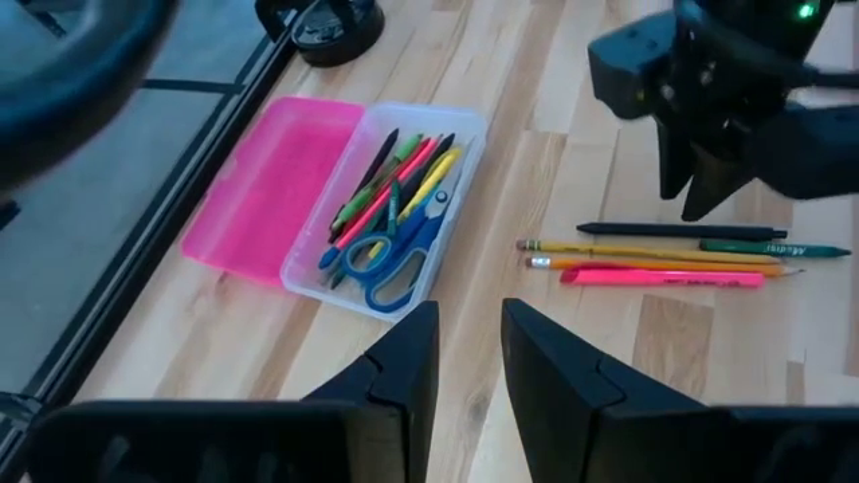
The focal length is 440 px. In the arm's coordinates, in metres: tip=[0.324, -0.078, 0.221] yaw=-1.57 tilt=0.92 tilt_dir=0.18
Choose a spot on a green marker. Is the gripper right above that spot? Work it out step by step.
Green marker: at (779, 248)
Spot straight below the gripper: (525, 443)
Error right in the picture ≈ 0.194 m
Error up in the picture ≈ 0.120 m
Picture right, in the arm's axes = (cos(yaw), sin(yaw)) = (cos(-1.57), sin(-1.57)) = (0.001, -1.000)
Picture up, in the arm's axes = (-sin(yaw), cos(yaw)) = (1.000, 0.001)
Move = error right × picture right + error up × picture up = 0.194 × (0.001, -1.000) + 0.120 × (1.000, 0.001) = (0.120, -0.194) m
New position = tip + move = (0.324, -0.078) + (0.120, -0.194) = (0.444, -0.272) m
Length of the move = √(0.120² + (-0.194)²) = 0.228 m
Lined up (within 0.02 m)? 0.228 ≥ 0.02, so no
